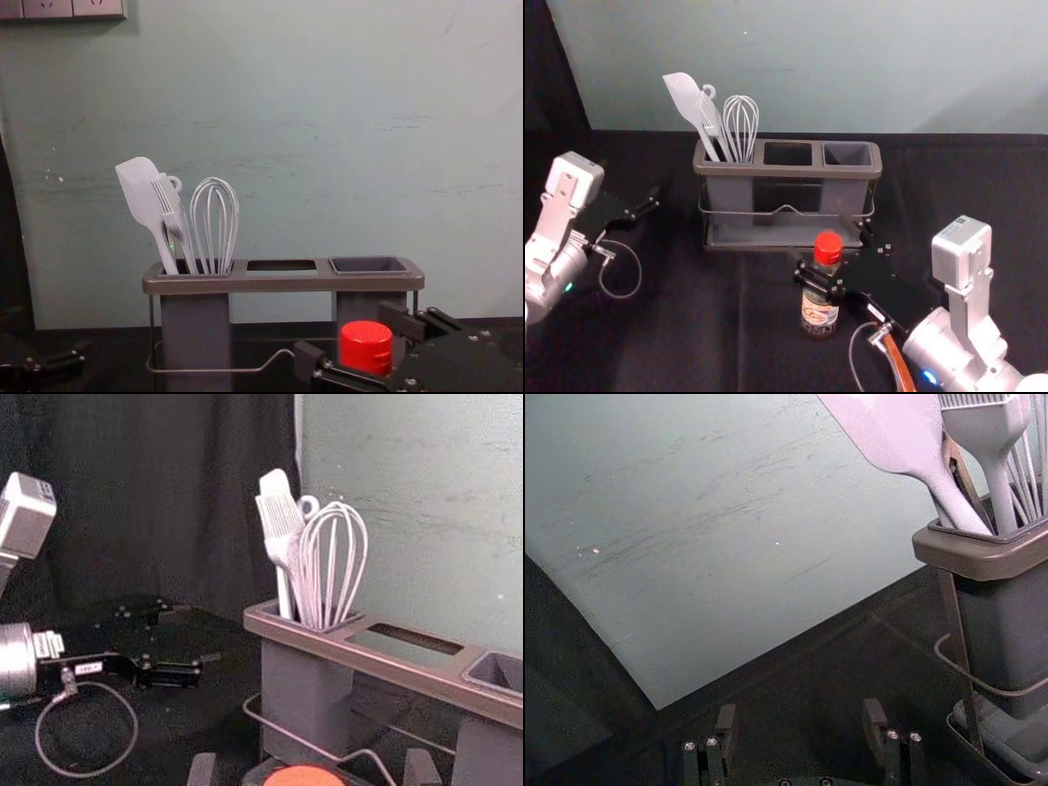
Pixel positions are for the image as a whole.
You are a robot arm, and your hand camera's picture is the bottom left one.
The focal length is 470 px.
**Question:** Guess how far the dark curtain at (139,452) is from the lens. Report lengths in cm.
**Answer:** 83.1 cm

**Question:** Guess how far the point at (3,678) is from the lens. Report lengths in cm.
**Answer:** 36.1 cm

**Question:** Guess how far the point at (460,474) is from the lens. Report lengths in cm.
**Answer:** 75.6 cm

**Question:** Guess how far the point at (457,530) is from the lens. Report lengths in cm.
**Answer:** 78.1 cm

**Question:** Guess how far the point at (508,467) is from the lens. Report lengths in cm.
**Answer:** 70.6 cm

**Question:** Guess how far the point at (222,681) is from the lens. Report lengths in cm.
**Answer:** 57.8 cm

